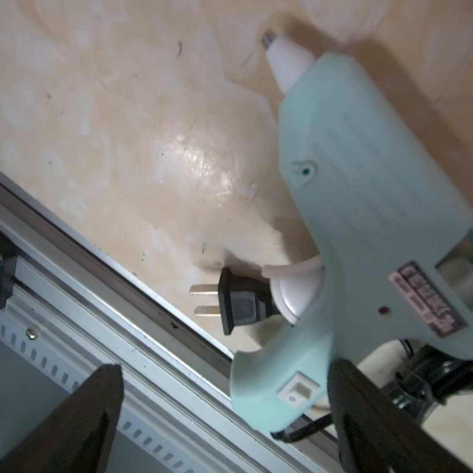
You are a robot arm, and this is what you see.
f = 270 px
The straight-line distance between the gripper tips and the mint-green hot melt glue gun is 7.0 centimeters.
